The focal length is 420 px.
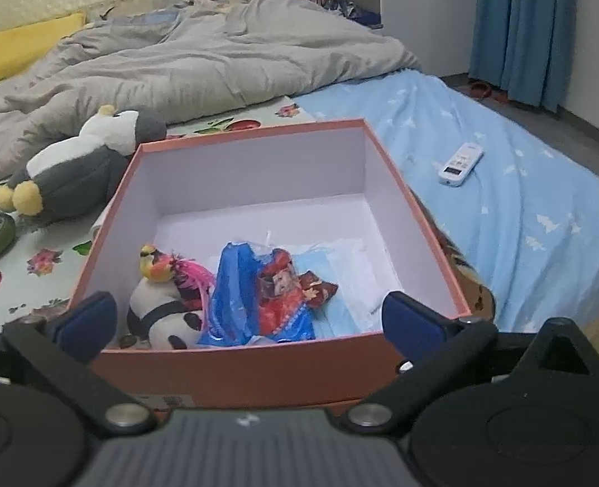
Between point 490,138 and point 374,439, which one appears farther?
point 490,138

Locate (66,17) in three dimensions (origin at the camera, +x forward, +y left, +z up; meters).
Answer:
(1.503, 1.077, 1.047)

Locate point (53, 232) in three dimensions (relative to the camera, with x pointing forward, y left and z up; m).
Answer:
(0.561, 0.378, 0.010)

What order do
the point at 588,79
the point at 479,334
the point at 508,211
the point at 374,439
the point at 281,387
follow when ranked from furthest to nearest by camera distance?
1. the point at 588,79
2. the point at 508,211
3. the point at 281,387
4. the point at 479,334
5. the point at 374,439

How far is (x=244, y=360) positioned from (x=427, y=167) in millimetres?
484

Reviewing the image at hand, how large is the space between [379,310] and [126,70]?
0.774m

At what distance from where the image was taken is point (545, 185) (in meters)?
0.582

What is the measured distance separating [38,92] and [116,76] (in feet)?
0.676

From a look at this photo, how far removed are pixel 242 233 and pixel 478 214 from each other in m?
0.324

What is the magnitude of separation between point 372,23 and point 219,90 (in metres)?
1.372

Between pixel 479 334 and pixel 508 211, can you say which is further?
pixel 508 211

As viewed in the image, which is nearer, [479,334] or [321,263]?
[479,334]

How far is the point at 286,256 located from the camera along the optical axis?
413 mm

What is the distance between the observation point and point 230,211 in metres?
0.578

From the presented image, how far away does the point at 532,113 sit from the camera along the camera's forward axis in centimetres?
203.2

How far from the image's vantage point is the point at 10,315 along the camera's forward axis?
17.05 inches

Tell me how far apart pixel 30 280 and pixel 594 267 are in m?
0.772

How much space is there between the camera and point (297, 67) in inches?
34.87

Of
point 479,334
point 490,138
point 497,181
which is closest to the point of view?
point 479,334

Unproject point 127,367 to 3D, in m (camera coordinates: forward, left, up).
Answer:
(0.267, 0.118, -0.090)

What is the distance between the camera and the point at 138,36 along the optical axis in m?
1.030

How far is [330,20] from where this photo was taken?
1.132m

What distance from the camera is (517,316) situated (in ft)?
1.340
